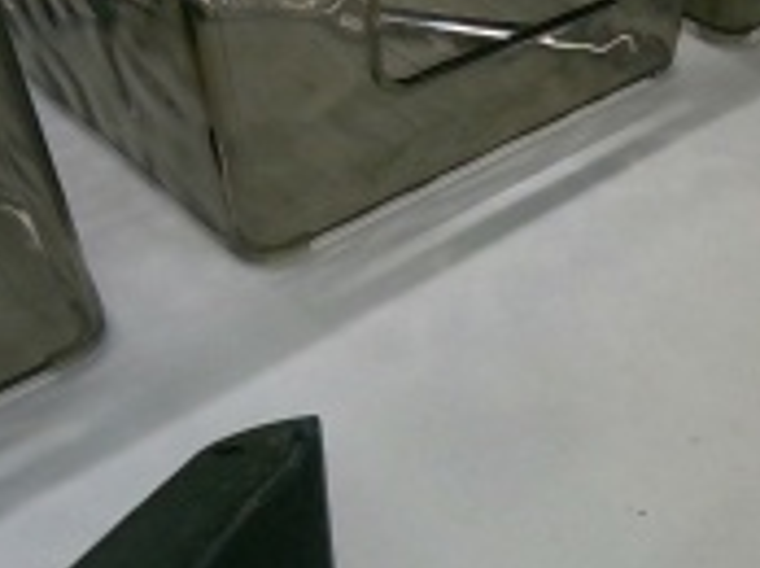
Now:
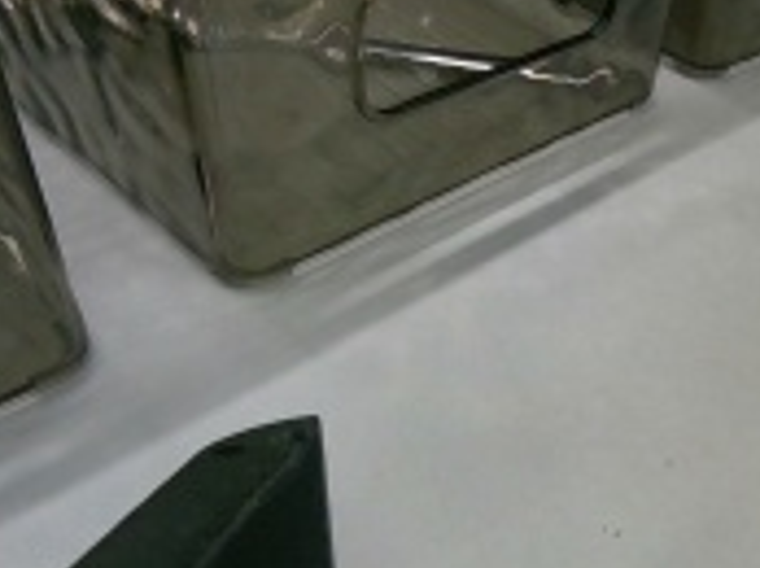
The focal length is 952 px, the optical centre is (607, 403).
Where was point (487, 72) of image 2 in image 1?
[504, 40]
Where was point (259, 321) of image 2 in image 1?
[277, 297]
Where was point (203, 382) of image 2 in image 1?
[221, 359]
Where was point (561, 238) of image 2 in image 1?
[582, 210]
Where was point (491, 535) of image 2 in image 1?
[514, 514]
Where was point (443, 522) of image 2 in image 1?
[465, 501]
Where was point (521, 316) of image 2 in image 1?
[543, 291]
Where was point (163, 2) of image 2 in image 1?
out of view
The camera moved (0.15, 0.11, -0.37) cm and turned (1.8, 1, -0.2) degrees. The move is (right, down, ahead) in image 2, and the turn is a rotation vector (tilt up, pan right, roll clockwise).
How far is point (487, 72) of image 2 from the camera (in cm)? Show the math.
Same point in image 1: (504, 40)
Lens distortion: small
With the camera's turn undone = (504, 40) rotated by (-1.8, -1, 0.2) degrees = (490, 73)
Disparity in x = 490 - 487 = 3 px, too small to triangulate
Depth ~ 22.9 cm
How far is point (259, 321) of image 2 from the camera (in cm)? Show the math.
Same point in image 1: (277, 297)
Lens distortion: small
With the camera's turn undone = (277, 297) rotated by (-1.8, -1, 0.2) degrees = (260, 325)
Disparity in y = 325 - 321 = 4 px, too small to triangulate
Depth ~ 20.6 cm
